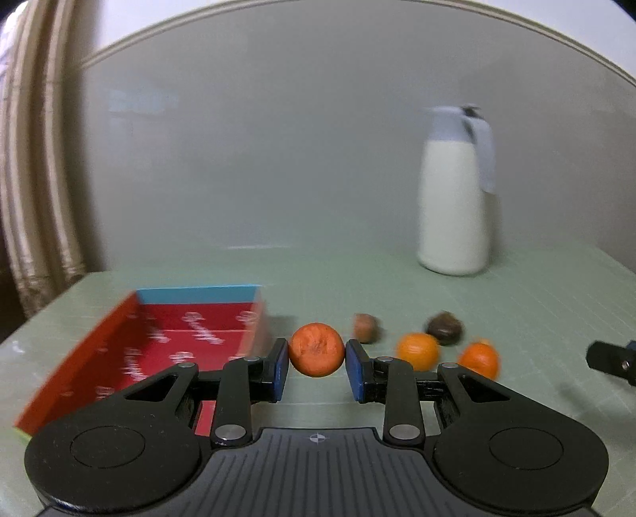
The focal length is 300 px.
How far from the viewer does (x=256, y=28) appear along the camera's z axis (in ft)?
1.345

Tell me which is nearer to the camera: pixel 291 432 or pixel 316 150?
pixel 291 432

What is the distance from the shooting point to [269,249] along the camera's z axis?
572 millimetres

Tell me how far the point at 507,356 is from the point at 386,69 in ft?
1.621

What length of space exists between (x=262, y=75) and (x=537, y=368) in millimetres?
601

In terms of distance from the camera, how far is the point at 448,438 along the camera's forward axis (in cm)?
5.5

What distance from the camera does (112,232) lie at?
57.5cm

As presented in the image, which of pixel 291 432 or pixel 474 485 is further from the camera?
pixel 291 432

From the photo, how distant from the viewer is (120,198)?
544mm

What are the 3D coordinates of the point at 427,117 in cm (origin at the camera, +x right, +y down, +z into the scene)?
(19.9, -28.7, 46.1)

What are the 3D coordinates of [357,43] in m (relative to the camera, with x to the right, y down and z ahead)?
(0.072, -0.421, 0.416)

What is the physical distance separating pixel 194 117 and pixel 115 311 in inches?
15.83

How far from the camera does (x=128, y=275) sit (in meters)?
0.535

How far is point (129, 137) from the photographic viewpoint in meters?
0.493

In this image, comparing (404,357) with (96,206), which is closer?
(404,357)

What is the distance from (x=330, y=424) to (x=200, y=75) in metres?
0.604

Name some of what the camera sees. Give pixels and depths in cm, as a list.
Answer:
- red box (167, 342): 31.1 cm

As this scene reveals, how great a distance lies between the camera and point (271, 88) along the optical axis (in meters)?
0.459
